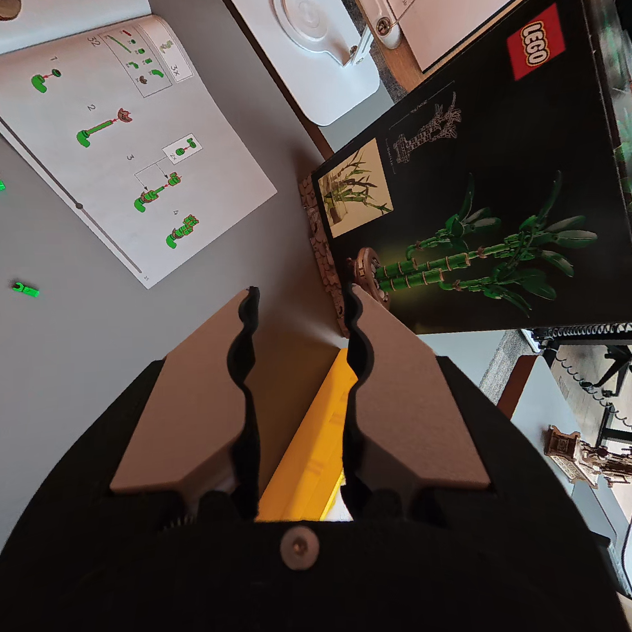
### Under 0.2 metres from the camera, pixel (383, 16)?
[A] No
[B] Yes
A

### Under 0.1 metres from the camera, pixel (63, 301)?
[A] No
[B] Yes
A

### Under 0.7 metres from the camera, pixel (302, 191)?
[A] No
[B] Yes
B

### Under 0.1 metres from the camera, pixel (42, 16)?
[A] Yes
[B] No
B

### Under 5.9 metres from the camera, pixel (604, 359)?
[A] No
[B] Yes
B

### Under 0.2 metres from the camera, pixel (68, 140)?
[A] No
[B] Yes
A

